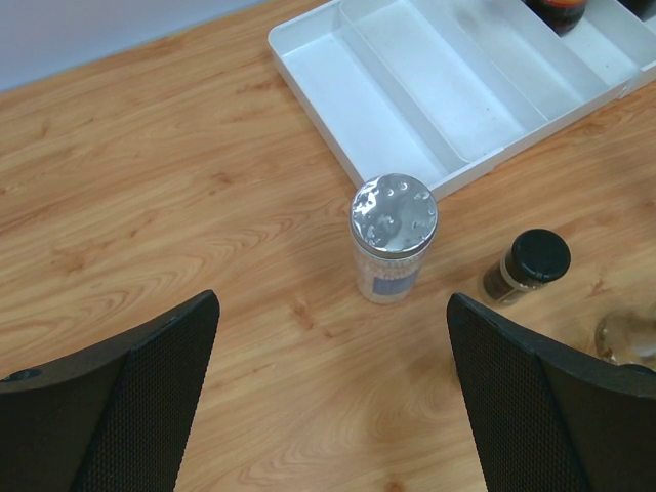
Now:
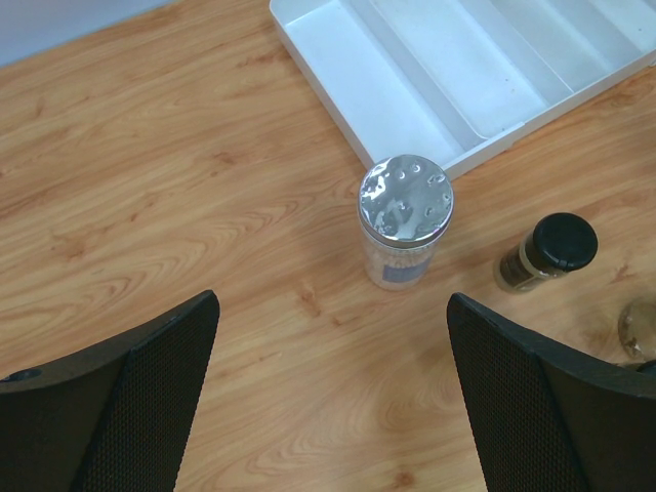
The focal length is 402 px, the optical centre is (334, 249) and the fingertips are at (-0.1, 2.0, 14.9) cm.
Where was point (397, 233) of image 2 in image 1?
[386, 245]
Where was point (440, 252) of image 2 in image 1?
[427, 268]
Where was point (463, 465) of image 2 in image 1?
[451, 473]
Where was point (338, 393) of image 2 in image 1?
[330, 403]
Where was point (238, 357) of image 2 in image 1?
[232, 368]
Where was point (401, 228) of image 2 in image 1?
[390, 240]
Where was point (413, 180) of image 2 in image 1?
[401, 197]
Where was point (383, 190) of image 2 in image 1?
[374, 205]
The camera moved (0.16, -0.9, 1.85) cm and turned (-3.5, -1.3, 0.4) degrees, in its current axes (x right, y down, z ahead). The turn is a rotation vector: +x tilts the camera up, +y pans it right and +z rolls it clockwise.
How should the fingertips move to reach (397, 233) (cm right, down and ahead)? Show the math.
Same point in image 1: (386, 245)
Lens distortion: small
Corrected for the turn = (386, 245) rotated by (3.5, 1.3, -0.4) degrees = (395, 220)
Disparity in y = 220 - 233 = -13 px
Pixels from centre = 220 - 249 = -29 px
Depth = (focal length * move down - pixels from centre * move ahead) / disparity = (402 * (-0.9) - (-29) * 1.85) / (-13) = (-361.8 - (-53.65)) / (-13) = -308.15 / (-13) = 23.7 cm
Right of the camera = (x - centre x) * depth / focal length = (397 - 334) * 23.7 / 402 = 3.7 cm
Down from the camera = (y - centre y) * depth / focal length = (233 - 249) * 23.7 / 402 = -0.9 cm
Offset = (right, down, depth) - fingertips = (3.7, -0.9, 23.7) - (-0.1, 2.0, 14.9) = (3.8, -2.9, 8.8) cm
If I closed now, would that point be between the fingertips? no
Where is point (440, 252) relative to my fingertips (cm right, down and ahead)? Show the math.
Same point in image 1: (427, 268)
Lens distortion: small
Corrected for the turn = (427, 268) rotated by (3.5, 1.3, -0.4) degrees = (437, 243)
Disparity in y = 243 - 252 = -9 px, too small to triangulate
Depth: about 37.7 cm
Right of the camera = (x - centre x) * depth / focal length = (440 - 334) * 37.7 / 402 = 9.9 cm
Down from the camera = (y - centre y) * depth / focal length = (252 - 249) * 37.7 / 402 = 0.3 cm
Offset = (right, down, depth) - fingertips = (9.9, 0.3, 37.7) - (-0.1, 2.0, 14.9) = (10.0, -1.7, 22.8) cm
If I closed now, would that point be between the fingertips? no
